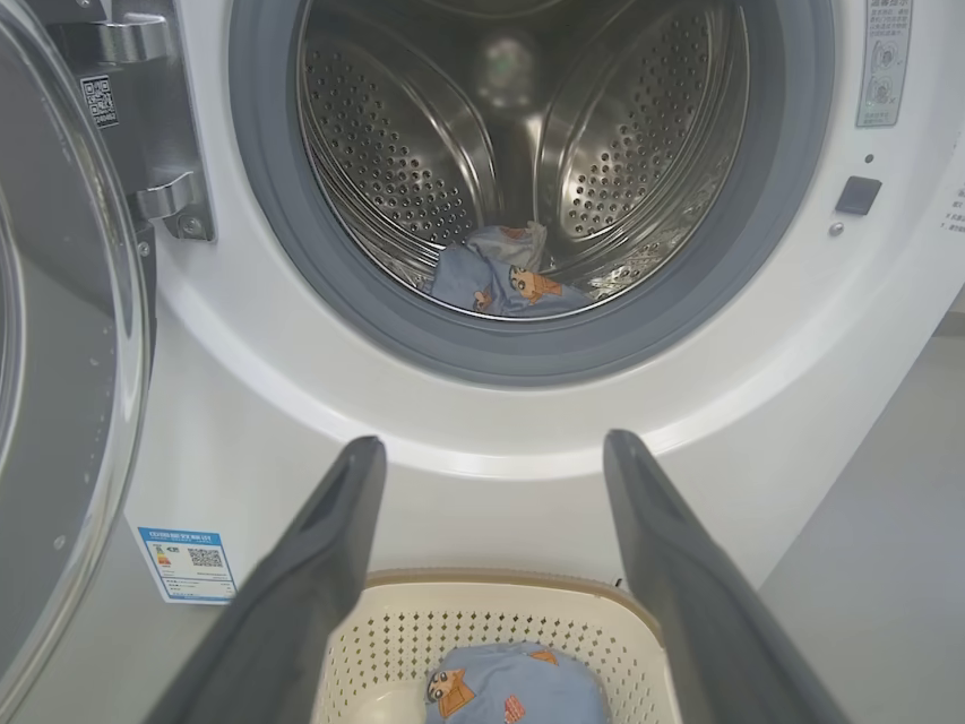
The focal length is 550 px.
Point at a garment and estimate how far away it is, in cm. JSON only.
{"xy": [513, 692], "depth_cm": 44.5}
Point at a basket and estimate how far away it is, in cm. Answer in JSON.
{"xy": [422, 613], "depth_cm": 44.9}
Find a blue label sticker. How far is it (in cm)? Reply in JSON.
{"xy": [186, 551], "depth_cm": 45.0}
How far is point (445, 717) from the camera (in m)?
0.436
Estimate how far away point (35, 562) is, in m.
0.170
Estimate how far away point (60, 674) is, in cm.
44.9
